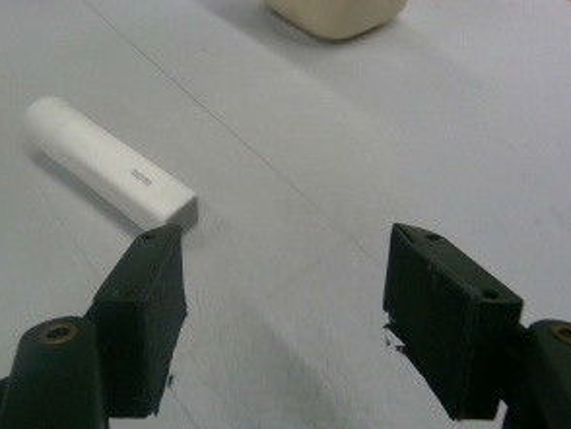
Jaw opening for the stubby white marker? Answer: About 2.2 centimeters
